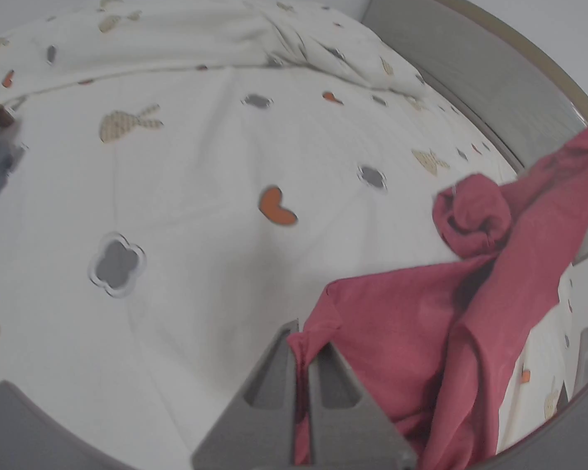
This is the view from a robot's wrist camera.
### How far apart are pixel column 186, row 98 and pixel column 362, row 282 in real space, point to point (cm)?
~31.3 centimetres.

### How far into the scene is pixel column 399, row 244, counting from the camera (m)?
~0.219 metres.

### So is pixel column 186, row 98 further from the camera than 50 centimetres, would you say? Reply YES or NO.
NO.

